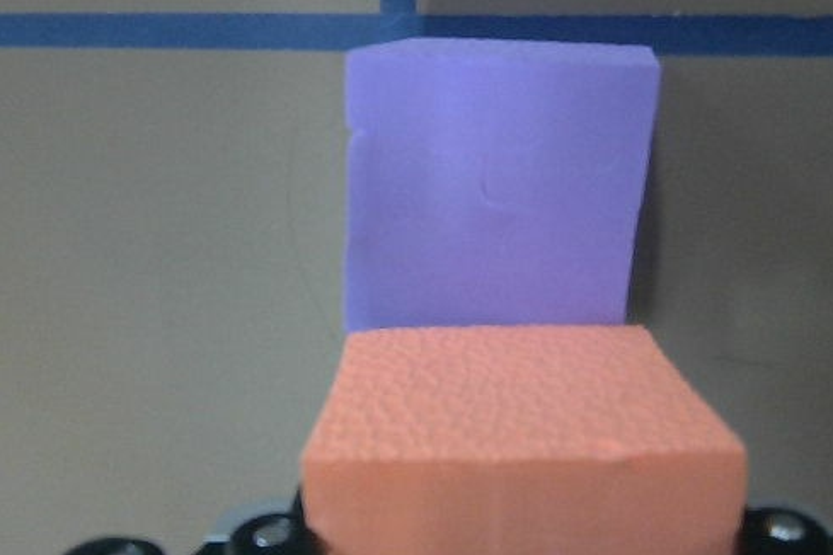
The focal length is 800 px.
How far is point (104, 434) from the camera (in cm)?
27.8
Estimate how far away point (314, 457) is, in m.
0.106
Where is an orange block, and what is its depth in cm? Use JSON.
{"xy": [523, 492], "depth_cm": 10.4}
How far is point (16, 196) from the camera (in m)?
0.258
